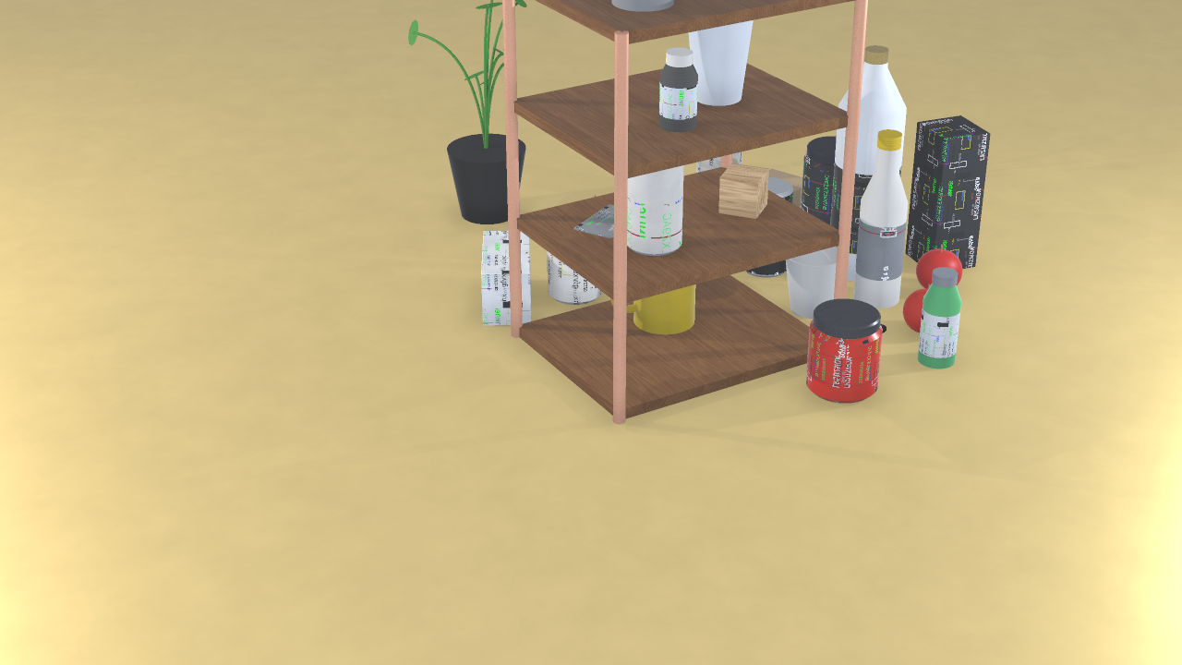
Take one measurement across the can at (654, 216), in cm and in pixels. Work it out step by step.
Physical span ≈ 10.1 cm
Endpoints: (653, 255), (656, 172)
Apparent span = √((656 - 653)² + (255 - 172)²) = 83 px
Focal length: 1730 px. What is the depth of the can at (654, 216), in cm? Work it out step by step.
Depth = focal length × physical span / apparent span = 1730 × 10.1 / 83 = 210.5 cm
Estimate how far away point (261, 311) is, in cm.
225.2
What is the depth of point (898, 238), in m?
2.216
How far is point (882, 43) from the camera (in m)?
3.215
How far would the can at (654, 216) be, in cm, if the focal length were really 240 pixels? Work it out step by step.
Depth = focal length × physical span / apparent span = 240 × 10.1 / 83 = 29.2 cm
